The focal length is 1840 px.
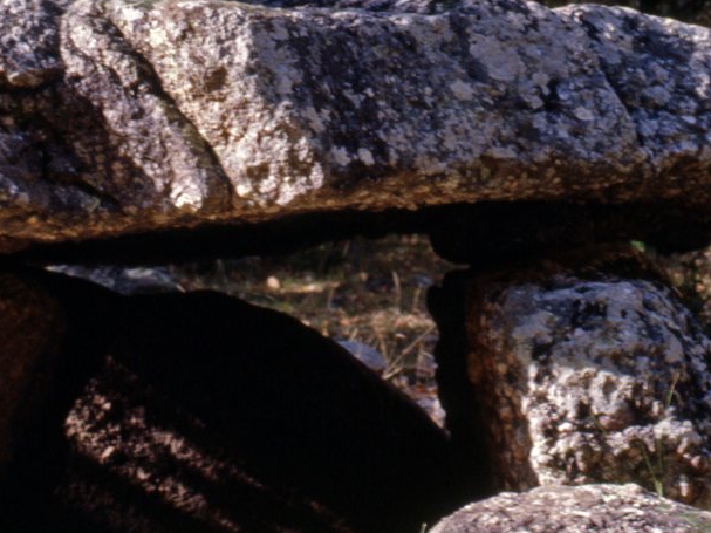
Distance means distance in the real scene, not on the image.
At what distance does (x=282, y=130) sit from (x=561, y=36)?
3.83 ft

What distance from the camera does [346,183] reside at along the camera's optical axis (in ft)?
18.6

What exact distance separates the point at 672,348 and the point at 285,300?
22.6ft

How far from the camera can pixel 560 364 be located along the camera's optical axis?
243 inches

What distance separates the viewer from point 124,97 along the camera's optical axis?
5713 millimetres

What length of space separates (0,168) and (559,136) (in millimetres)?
1794

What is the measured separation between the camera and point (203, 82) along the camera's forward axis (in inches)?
221

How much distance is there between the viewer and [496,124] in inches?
233

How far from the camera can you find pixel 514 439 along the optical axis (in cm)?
618

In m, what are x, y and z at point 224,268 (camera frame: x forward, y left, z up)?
(14.04, 1.00, -0.02)

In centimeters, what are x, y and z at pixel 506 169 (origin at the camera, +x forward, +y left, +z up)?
(592, -48, 31)

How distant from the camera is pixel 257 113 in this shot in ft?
18.4

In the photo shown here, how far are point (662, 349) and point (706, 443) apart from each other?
1.11ft

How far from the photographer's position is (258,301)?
13289mm

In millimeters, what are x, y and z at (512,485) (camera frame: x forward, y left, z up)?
(6183, -511, -717)

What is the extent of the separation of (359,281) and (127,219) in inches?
311

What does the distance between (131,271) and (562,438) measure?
559 cm

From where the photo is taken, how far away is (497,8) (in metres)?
6.18
